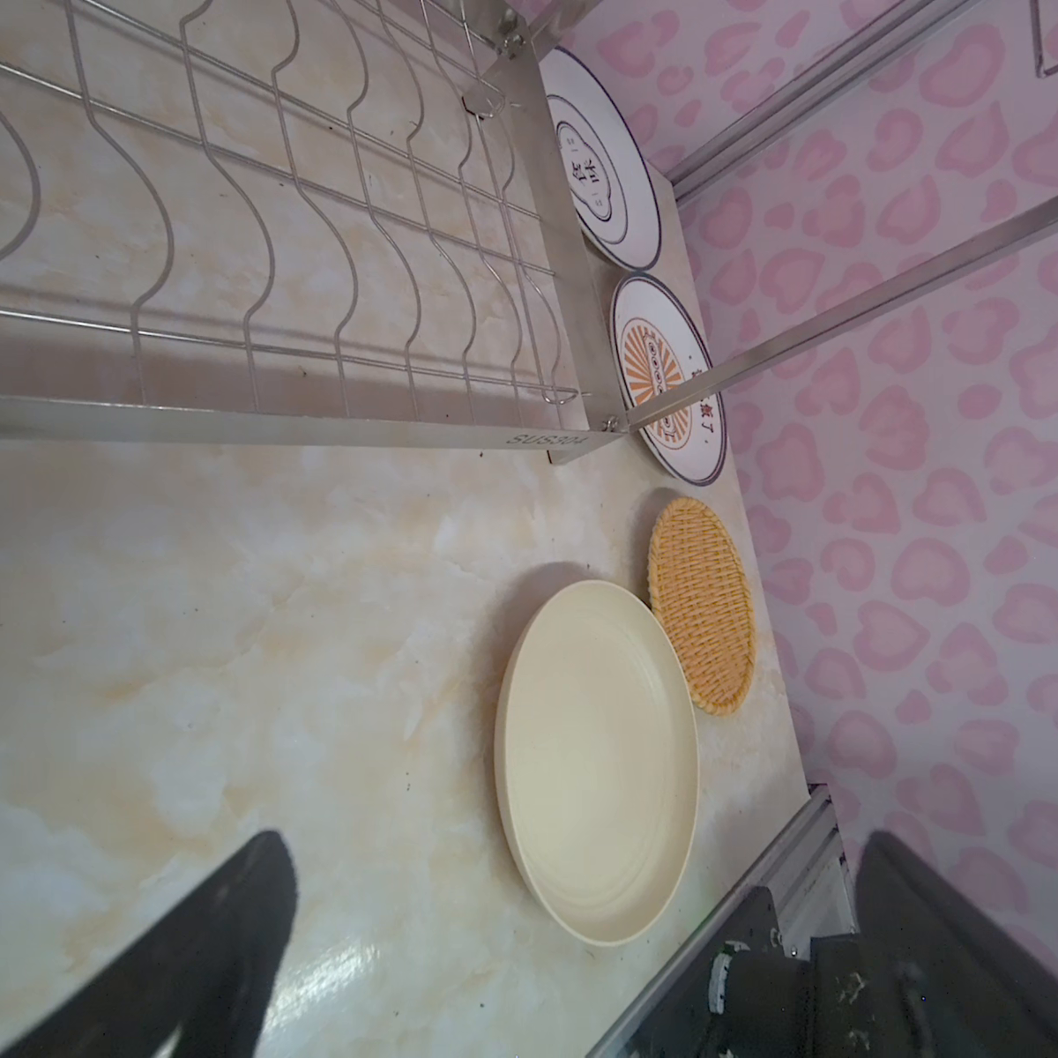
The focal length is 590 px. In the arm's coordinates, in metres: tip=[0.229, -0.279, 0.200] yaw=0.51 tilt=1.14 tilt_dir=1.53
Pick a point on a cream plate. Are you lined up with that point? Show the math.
Cream plate: pixel (593, 714)
Going straight down, the gripper lands at: (144, 841)
Gap right in the image ~ 0.249 m
Gap up in the image ~ 0.065 m
Image right, in the arm's axes = (cos(yaw), sin(yaw)) = (cos(0.51), sin(0.51)) = (0.873, 0.488)
Image up, in the arm's axes = (-sin(yaw), cos(yaw)) = (-0.488, 0.873)
Move = gap right * image right + gap up * image up = 0.249 * (0.873, 0.488) + 0.065 * (-0.488, 0.873) = (0.186, 0.178) m
New position = tip + move = (0.229, -0.279) + (0.186, 0.178) = (0.415, -0.101) m
Length of the move = sqrt(0.186**2 + 0.178**2) = 0.257 m
Lined up (within 0.02 m)? 0.257 >= 0.02, so no
